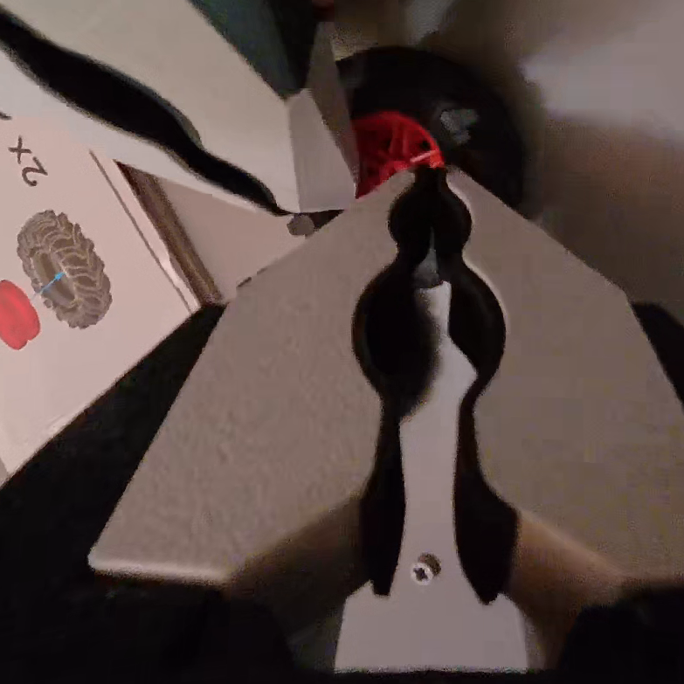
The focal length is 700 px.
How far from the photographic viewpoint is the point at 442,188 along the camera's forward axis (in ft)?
0.401

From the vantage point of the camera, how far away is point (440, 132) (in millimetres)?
141

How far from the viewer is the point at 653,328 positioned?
90 millimetres

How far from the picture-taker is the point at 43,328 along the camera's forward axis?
25.5 centimetres

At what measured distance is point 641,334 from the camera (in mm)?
89

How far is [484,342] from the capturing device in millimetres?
99

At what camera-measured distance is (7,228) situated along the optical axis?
9.62 inches
